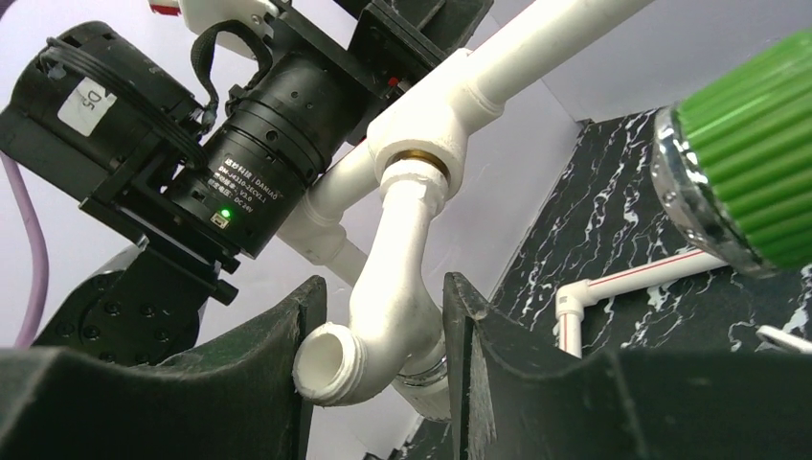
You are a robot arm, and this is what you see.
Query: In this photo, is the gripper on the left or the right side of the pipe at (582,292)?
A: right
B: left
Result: B
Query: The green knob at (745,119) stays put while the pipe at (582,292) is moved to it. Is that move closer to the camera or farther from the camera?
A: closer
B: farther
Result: A
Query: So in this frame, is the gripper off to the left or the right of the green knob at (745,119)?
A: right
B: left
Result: B
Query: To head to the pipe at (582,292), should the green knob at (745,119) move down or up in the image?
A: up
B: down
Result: B
